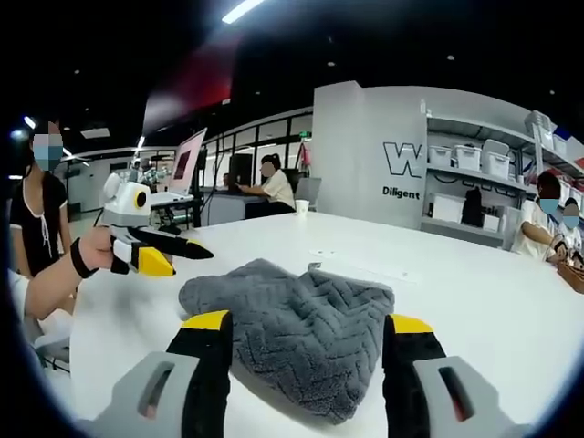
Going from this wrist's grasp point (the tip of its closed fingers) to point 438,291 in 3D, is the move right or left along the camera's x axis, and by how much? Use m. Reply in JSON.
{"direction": "right", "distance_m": 0.316}

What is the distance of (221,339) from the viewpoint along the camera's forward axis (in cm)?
7.4

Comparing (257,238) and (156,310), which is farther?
(257,238)

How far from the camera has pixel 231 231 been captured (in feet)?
2.193

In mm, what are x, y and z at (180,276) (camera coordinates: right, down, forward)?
(-226, 92, 303)

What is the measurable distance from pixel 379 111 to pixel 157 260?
2.879 meters

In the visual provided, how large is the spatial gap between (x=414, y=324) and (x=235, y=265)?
38.5 centimetres

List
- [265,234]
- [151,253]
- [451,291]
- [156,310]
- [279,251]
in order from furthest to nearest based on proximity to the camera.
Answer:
[265,234] → [279,251] → [451,291] → [156,310] → [151,253]

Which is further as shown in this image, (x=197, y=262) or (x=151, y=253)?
(x=197, y=262)

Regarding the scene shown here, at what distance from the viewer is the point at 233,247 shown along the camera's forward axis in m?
0.506

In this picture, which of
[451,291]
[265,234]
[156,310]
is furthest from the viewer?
[265,234]

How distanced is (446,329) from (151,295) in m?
0.482

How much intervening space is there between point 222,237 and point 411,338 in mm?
597

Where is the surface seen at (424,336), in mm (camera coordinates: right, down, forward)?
(58, 51, 66)

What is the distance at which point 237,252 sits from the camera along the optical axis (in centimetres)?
48.2

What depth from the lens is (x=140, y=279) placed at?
253mm

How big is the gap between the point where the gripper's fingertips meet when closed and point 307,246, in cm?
47.7

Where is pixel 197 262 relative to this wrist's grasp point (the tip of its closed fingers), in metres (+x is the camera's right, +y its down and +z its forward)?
(-0.239, 0.021, 0.250)

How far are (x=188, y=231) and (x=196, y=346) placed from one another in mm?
632

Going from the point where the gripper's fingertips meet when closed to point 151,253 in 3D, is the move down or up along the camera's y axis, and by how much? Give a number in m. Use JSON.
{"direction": "up", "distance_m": 0.030}

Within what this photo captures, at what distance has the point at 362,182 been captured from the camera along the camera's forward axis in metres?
2.493

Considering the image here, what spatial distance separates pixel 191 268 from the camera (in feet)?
1.126

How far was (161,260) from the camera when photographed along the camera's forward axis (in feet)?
0.500

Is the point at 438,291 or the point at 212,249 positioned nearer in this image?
the point at 438,291

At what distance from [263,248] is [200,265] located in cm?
20.2

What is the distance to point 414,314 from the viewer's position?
272 millimetres

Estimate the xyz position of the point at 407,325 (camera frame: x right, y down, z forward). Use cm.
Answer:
(5.4, 4.9, 7.8)
